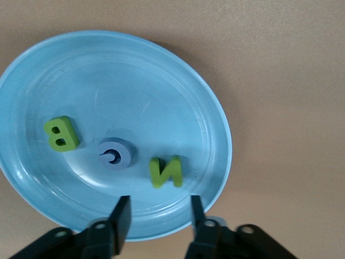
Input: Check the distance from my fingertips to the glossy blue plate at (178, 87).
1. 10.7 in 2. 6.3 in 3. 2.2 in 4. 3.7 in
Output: 4. 3.7 in
